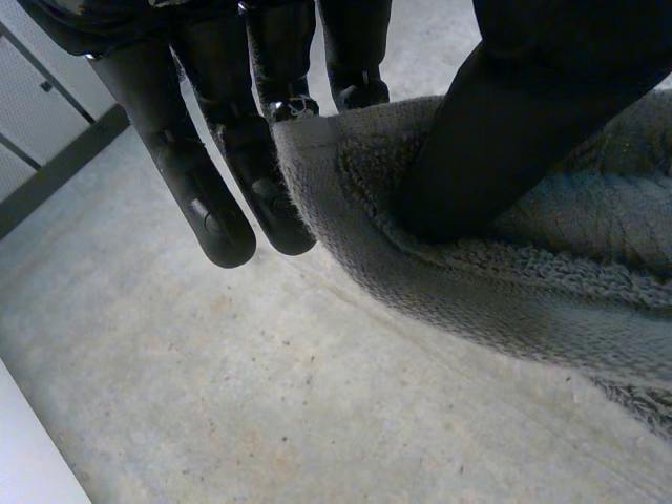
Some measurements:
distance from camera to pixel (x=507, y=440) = 0.616 m
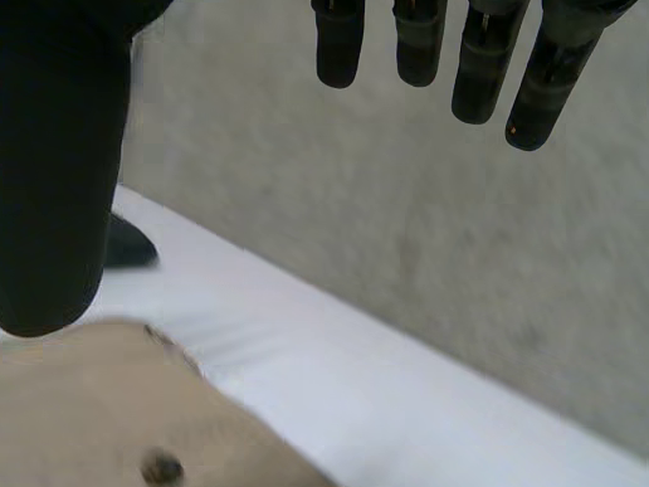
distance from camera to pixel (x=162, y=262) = 0.626 m
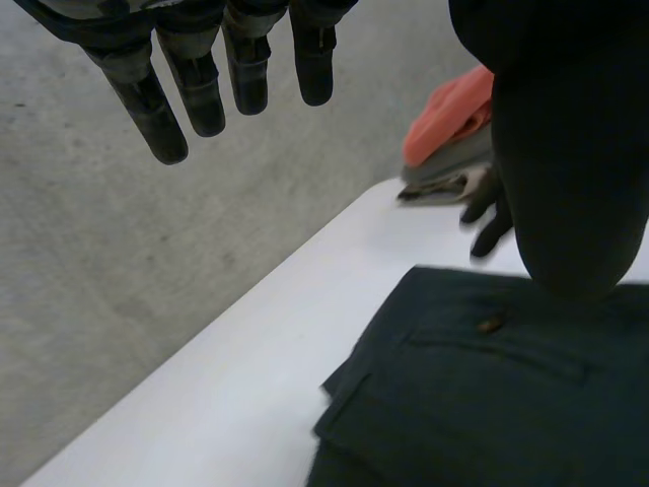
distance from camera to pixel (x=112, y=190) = 0.613 m
